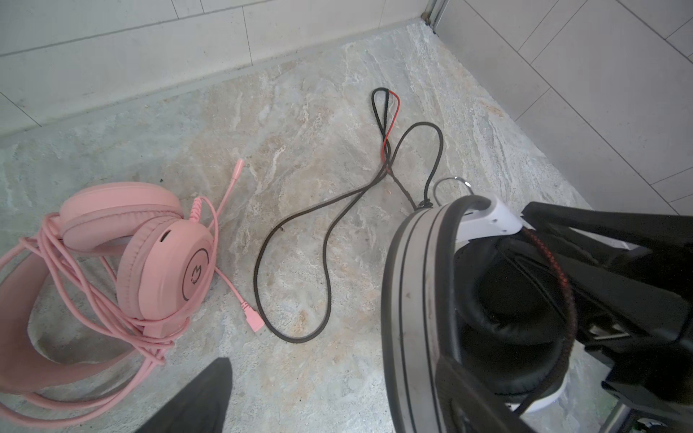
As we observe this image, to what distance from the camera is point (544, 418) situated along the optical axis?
12.21 inches

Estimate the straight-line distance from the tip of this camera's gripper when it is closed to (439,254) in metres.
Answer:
0.07

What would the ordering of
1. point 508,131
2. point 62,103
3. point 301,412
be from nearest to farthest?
point 301,412, point 62,103, point 508,131

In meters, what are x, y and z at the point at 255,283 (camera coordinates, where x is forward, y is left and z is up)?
(0.309, 0.102, -0.063)

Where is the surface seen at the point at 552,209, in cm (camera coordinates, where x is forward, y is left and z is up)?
(15.9, -14.3, 1.3)

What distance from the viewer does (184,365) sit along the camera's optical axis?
27.0 centimetres

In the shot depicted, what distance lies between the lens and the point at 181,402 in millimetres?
75

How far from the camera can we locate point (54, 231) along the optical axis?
223 mm

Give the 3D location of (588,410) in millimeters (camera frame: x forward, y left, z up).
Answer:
(322, -340, -224)

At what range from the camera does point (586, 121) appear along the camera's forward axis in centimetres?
45.9

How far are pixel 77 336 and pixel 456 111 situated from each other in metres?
0.65

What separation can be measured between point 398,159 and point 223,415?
0.40 metres

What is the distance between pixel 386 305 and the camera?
11.9 cm

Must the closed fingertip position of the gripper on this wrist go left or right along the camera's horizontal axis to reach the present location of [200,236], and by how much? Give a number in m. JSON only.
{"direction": "left", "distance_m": 0.137}

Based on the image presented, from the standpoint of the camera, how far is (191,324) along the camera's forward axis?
285 mm

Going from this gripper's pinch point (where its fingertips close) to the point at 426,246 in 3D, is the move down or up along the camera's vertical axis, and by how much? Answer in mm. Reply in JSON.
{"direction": "up", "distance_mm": 43}

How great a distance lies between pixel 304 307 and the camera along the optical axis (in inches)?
12.22

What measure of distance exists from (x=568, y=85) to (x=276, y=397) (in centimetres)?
69.4

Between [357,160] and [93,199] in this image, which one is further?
[357,160]

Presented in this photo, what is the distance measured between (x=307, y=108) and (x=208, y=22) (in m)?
0.18

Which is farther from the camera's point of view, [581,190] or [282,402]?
[581,190]

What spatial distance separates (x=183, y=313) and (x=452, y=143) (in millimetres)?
477

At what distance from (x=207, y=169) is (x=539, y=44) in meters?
0.65

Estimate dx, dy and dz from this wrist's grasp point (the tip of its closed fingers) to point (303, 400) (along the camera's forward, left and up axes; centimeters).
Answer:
(18.2, 3.5, -13.0)

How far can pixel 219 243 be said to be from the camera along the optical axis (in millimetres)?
321

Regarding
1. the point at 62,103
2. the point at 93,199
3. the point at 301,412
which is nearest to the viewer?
the point at 93,199
